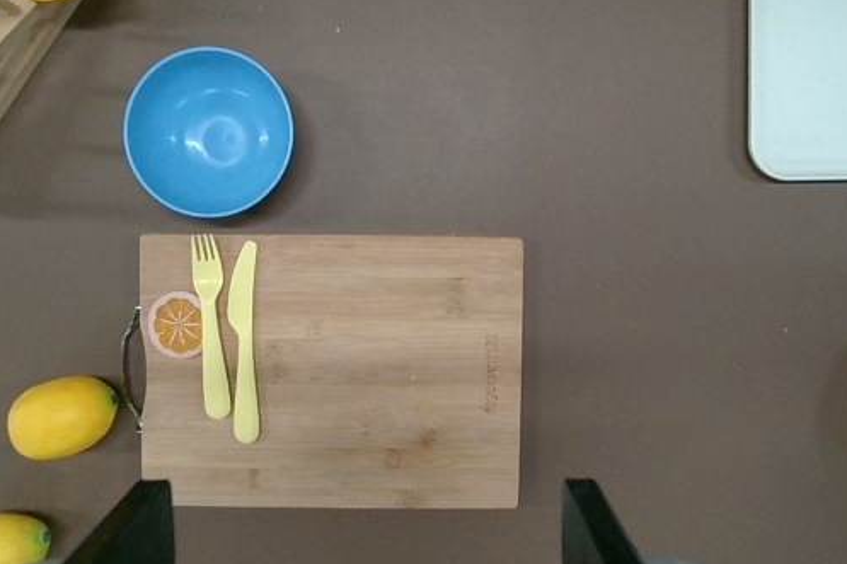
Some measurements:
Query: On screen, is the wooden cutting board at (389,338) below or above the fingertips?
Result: Above.
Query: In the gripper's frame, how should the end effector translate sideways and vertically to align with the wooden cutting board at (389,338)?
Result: Left by 0.009 metres and down by 0.054 metres.
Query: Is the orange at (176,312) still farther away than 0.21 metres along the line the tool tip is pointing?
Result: Yep.
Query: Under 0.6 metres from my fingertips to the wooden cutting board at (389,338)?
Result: Yep.
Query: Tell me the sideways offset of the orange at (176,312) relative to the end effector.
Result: Left by 0.191 metres.
